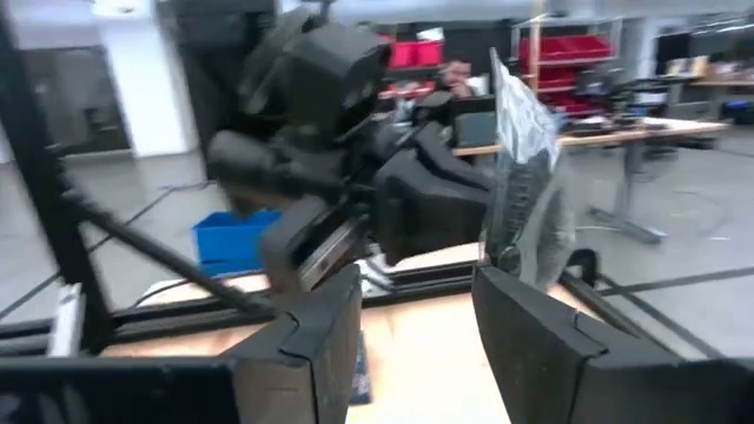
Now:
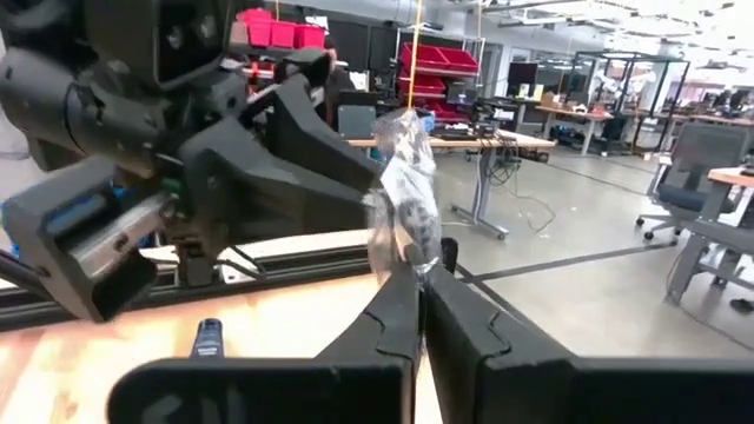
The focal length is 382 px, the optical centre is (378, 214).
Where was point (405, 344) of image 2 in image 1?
on the gripper
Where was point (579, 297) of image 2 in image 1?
out of view
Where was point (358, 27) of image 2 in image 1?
[473, 32]
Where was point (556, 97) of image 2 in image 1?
[728, 66]
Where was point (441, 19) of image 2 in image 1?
[564, 5]
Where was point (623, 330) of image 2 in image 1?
out of view
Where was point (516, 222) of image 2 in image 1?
[676, 222]
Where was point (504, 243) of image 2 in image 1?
[662, 248]
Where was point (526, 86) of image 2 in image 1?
[679, 61]
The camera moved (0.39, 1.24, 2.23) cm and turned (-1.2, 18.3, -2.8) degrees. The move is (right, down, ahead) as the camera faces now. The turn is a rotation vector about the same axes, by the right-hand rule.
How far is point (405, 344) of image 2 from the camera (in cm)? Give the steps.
Same point in image 1: it moves with the camera, so can't triangulate
Depth by eye ≈ 6.1 cm
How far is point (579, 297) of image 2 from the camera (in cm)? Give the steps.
Same point in image 1: out of view, so can't triangulate
Depth by eye ≈ 227.7 cm
